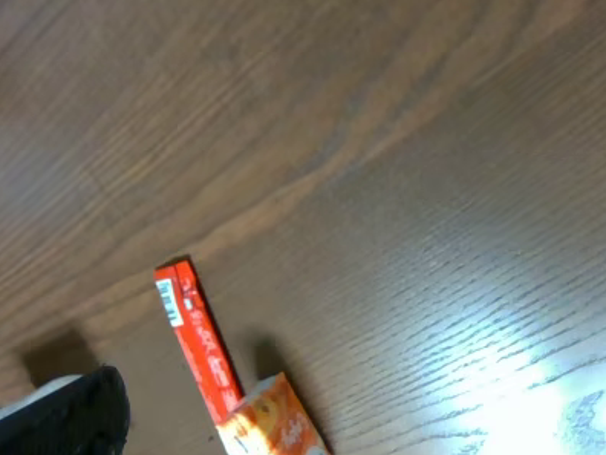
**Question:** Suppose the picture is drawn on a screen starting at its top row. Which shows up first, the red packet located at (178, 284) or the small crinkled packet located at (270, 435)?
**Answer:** The red packet.

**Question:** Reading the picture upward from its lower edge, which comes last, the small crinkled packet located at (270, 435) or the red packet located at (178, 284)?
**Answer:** The red packet.

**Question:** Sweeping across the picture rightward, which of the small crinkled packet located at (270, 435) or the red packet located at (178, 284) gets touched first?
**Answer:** The red packet.

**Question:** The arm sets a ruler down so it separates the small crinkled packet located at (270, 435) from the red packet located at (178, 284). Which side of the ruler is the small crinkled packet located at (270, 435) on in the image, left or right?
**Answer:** Right.

